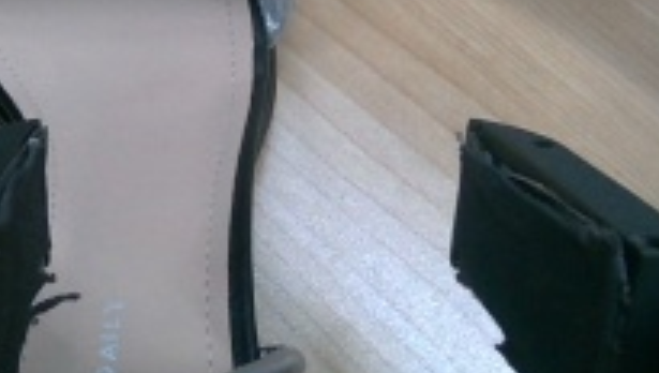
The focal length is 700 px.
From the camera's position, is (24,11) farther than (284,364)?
Yes

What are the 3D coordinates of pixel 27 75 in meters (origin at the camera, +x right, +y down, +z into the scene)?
(-0.076, -0.028, 0.165)

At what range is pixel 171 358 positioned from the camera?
12.2cm

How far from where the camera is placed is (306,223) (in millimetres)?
179

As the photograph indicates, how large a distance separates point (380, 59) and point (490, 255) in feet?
0.35

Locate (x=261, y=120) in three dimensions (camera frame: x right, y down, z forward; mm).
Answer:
(-16, -16, 165)

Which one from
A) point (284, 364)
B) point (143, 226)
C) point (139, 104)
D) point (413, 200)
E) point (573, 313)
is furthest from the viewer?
point (413, 200)

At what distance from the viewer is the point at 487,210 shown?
0.10m

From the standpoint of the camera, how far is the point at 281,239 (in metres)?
0.18

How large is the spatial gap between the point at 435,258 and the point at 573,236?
0.10 meters

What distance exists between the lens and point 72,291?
127mm

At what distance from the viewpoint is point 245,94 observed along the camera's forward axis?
0.17 meters

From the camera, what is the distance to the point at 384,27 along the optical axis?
0.652ft

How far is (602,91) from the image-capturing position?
19.9cm

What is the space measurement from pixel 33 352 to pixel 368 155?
0.10 meters

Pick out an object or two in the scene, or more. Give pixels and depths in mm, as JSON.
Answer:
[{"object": "matching sandal", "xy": [133, 81], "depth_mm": 167}]

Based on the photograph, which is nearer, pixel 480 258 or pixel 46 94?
pixel 480 258

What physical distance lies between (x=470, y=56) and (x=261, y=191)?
0.225ft
